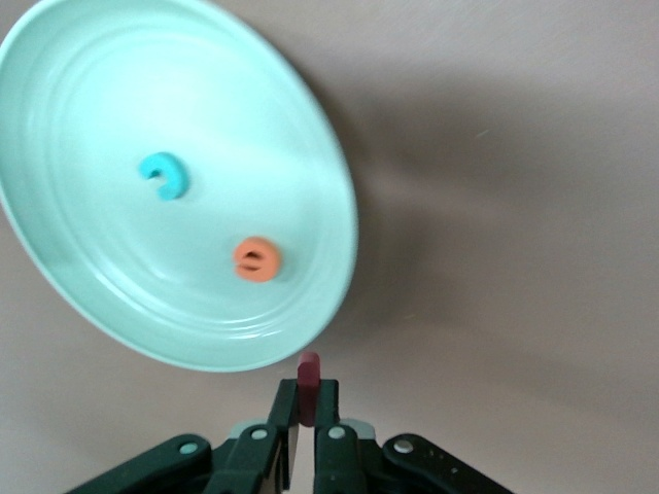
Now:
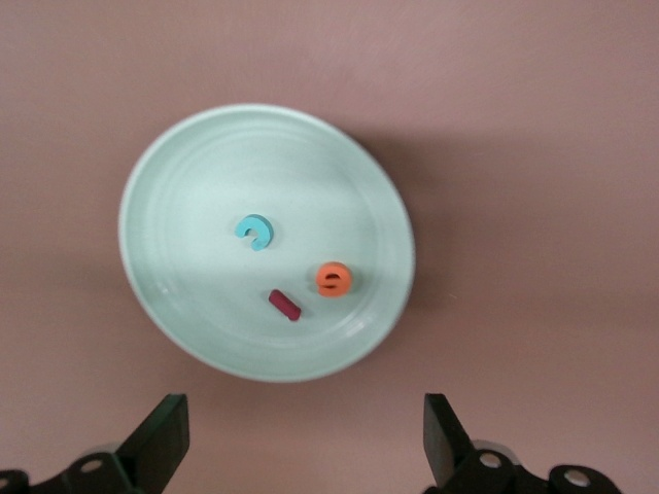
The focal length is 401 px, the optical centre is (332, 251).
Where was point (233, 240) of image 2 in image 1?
[137, 179]
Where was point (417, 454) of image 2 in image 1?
hidden
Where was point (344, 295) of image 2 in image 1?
[268, 282]
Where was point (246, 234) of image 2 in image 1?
[153, 175]
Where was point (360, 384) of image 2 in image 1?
hidden
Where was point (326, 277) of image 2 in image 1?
[247, 255]
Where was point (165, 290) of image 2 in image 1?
[49, 224]
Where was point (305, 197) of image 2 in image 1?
[234, 143]
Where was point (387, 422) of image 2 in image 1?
[303, 435]
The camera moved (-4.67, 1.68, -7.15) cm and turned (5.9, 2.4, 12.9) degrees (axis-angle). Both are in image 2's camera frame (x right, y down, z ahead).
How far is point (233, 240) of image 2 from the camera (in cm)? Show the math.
Match in image 1: (137, 179)
Lens distortion: small
Without the rotation = (137, 179) rotated by (-5.9, -2.4, -12.9) degrees = (111, 267)
Shift in x = 111 − 233 = -122 px
Pixels from centre = 111 − 332 = -221 px
Depth = (focal length × move right − pixels from centre × move ahead) ÷ shift = (401 × (-4.67) − (-221) × (-7.15)) ÷ (-122) = (-1872.67 − 1580.15) ÷ (-122) = -3452.82 ÷ (-122) = 28.3 cm
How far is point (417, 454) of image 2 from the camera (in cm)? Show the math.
Match in image 1: hidden, so can't triangulate
Depth by eye ≈ 35.6 cm
